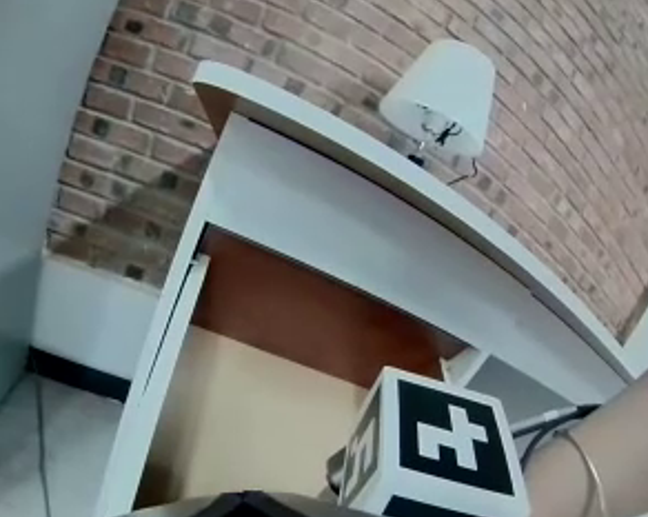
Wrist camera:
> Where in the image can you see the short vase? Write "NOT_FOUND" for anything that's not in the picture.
NOT_FOUND
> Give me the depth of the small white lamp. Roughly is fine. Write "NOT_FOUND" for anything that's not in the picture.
0.60 m
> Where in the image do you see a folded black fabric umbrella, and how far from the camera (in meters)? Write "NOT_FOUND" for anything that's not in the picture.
NOT_FOUND
